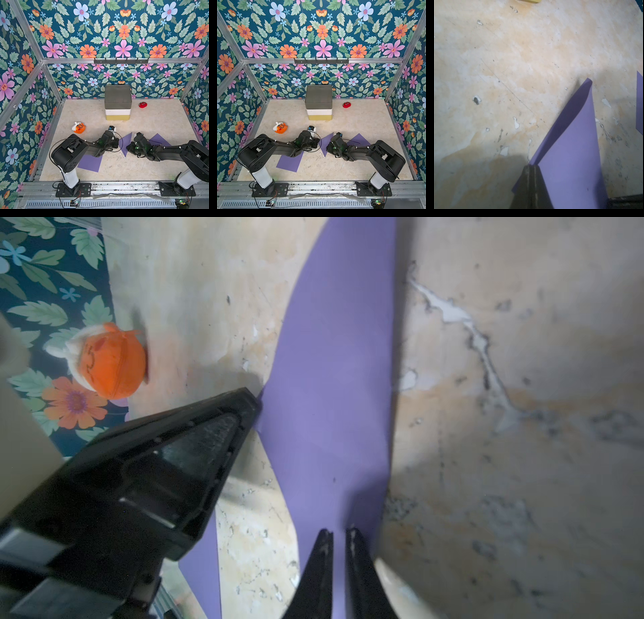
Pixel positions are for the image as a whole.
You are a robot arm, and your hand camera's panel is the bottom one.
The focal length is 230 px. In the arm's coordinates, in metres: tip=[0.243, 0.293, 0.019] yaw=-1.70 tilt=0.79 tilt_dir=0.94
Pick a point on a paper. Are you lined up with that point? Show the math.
Paper: at (334, 373)
Spot straight below the gripper: (350, 528)
Gap right in the image ≈ -0.007 m
Gap up in the image ≈ 0.066 m
Image right, in the arm's axes = (cos(yaw), sin(yaw)) = (cos(-1.70), sin(-1.70)) = (-0.129, -0.992)
Image up, in the arm's axes = (-sin(yaw), cos(yaw)) = (0.992, -0.129)
Move = gap right × image right + gap up × image up = -0.007 × (-0.129, -0.992) + 0.066 × (0.992, -0.129) = (0.066, -0.002) m
New position = tip + move = (0.243, 0.293) + (0.066, -0.002) = (0.309, 0.291) m
Distance to move = √(0.066² + (-0.002)²) = 0.066 m
Lined up (within 0.02 m)? 0.066 ≥ 0.02, so no
